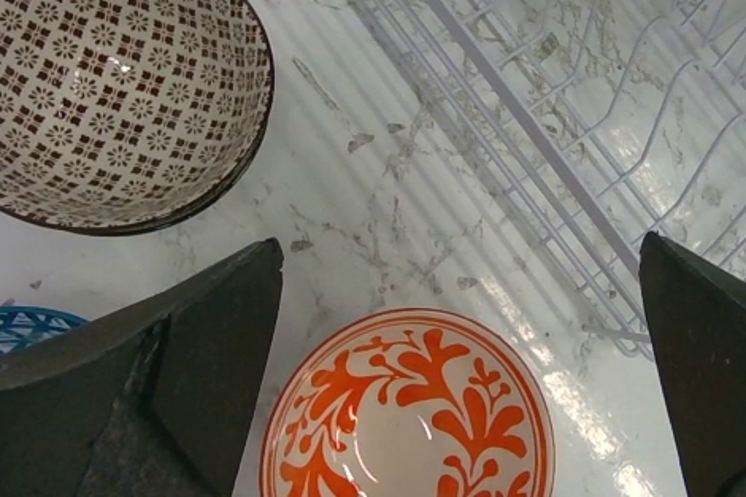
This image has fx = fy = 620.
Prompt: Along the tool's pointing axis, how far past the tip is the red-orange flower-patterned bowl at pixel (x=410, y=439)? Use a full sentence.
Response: The axial distance from the jaws to the red-orange flower-patterned bowl at pixel (x=410, y=439) is 0.006 meters.

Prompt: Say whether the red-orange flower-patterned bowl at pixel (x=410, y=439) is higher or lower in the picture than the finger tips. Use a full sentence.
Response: The red-orange flower-patterned bowl at pixel (x=410, y=439) is lower in the picture.

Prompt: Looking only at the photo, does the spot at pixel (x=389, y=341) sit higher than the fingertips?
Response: No.

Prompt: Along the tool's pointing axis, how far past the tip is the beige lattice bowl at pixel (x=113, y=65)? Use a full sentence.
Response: The axial distance from the jaws to the beige lattice bowl at pixel (x=113, y=65) is 0.132 meters.

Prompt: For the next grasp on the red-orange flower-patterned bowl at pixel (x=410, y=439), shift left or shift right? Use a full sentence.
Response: The lateral correction needed for the red-orange flower-patterned bowl at pixel (x=410, y=439) is to the left.

